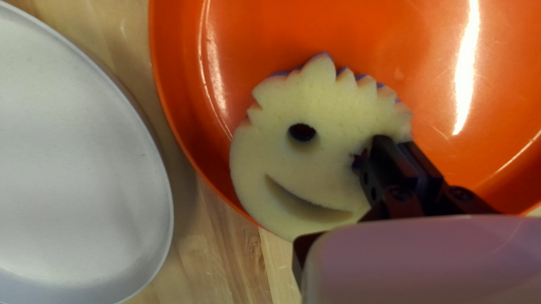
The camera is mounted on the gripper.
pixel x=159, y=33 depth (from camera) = 158 mm
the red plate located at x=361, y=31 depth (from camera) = 166 mm
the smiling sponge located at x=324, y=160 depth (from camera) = 160 mm
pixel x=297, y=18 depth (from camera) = 167 mm
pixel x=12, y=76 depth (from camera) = 196 mm
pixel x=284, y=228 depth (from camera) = 176 mm
